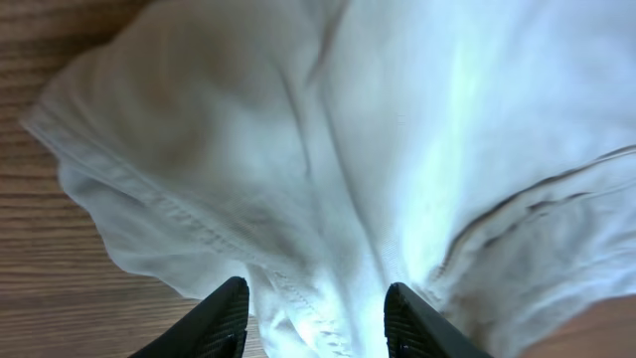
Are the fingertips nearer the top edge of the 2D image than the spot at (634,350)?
yes

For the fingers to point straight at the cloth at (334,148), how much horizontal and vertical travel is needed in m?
0.008 metres to the right, 0.020 metres up

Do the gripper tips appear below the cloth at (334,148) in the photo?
yes

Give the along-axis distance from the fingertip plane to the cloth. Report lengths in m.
0.068 metres

